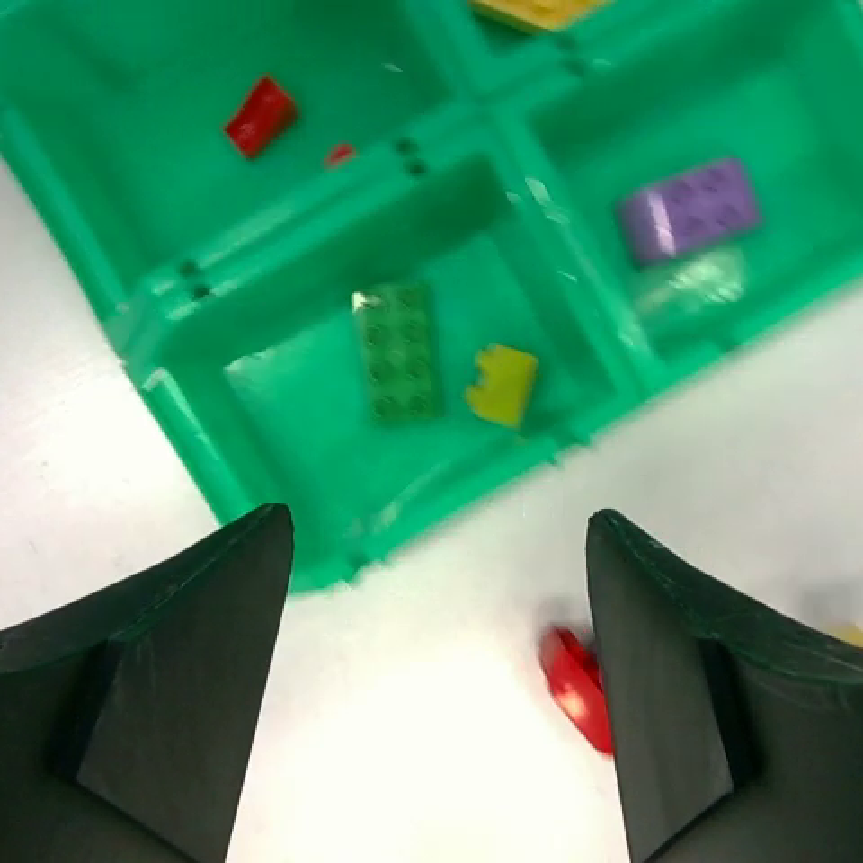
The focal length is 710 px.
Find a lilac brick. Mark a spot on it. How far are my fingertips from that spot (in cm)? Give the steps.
Where the fingertips would meet: at (434, 522), depth ~ 14.9 cm
Lilac brick: at (705, 205), depth ~ 30.3 cm
Ahead = object depth - fingertip depth = 30.3 - 14.9 = 15.4 cm
Right of the fingertips ~ 11.2 cm
Down from the fingertips ~ -12.0 cm
Total distance = sqrt(ahead**2 + right**2 + down**2) = sqrt(15.4**2 + 11.2**2 + (-12.0)**2) = 22.5 cm
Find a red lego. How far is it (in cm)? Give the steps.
Location: (270, 108)
Opposite edges: (235, 143), (285, 93)
Span in the image = sqrt((285 - 235)**2 + (143 - 93)**2) = 71 px
Real span ~ 3.1 cm
Distance from the camera = focal length * real span / span in the image = 710 * 3.1 / 71 = 31.0 cm
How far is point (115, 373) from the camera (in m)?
0.329
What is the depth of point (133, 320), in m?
0.265
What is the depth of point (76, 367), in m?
0.329
